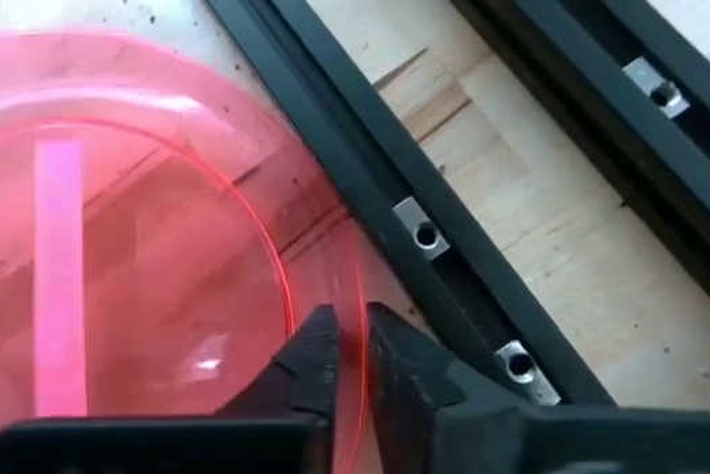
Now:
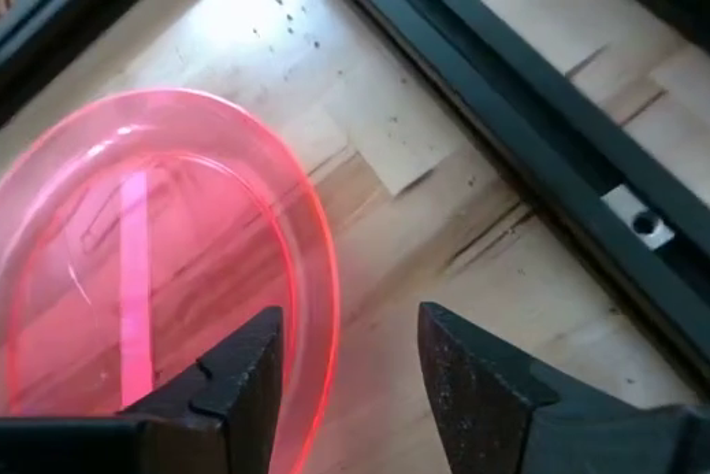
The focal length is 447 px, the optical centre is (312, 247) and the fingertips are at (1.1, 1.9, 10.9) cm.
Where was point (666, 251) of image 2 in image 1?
[440, 263]
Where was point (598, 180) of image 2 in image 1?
[393, 191]
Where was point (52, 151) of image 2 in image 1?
out of view
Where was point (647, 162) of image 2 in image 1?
[434, 179]
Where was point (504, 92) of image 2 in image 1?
[322, 108]
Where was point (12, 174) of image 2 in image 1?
out of view
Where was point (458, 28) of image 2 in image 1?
[289, 39]
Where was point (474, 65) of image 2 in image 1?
[299, 80]
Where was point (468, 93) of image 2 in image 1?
[292, 108]
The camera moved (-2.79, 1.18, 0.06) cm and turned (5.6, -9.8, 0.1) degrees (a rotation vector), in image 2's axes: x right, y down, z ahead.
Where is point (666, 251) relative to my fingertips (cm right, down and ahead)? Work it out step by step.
Match in image 1: (440, 263)
Lens distortion: small
Corrected for the turn = (440, 263) rotated by (-5.6, 9.8, -0.1) degrees = (530, 309)
Shift in x = 530 - 666 = -136 px
Pixels from centre = 530 - 312 = 218 px
Depth = (focal length * move right - pixels from centre * move ahead) / shift = (447 * (-2.79) - 218 * 0.06) / (-136) = (-1247.13 - 13.08) / (-136) = -1260.21 / (-136) = 9.3 cm
Right of the camera = (x - centre x) * depth / focal length = (666 - 312) * 9.3 / 447 = 7.4 cm
Down from the camera = (y - centre y) * depth / focal length = (251 - 247) * 9.3 / 447 = 0.1 cm
From the fingertips = (right, down, depth) - fingertips = (7.4, 0.1, 9.3) - (1.1, 1.9, 10.9) = (6.3, -1.8, -1.6) cm
Between the fingers? no
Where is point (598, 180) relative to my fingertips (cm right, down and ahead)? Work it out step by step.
Match in image 1: (393, 191)
Lens distortion: small
Corrected for the turn = (393, 191) rotated by (-5.6, 9.8, -0.1) degrees = (474, 233)
Shift in x = 474 - 598 = -124 px
Pixels from centre = 474 - 312 = 162 px
Depth = (focal length * move right - pixels from centre * move ahead) / shift = (447 * (-2.79) - 162 * 0.06) / (-124) = (-1247.13 - 9.72) / (-124) = -1256.85 / (-124) = 10.1 cm
Right of the camera = (x - centre x) * depth / focal length = (598 - 312) * 10.1 / 447 = 6.5 cm
Down from the camera = (y - centre y) * depth / focal length = (180 - 247) * 10.1 / 447 = -1.5 cm
From the fingertips = (right, down, depth) - fingertips = (6.5, -1.5, 10.1) - (1.1, 1.9, 10.9) = (5.4, -3.4, -0.8) cm
Between the fingers? no
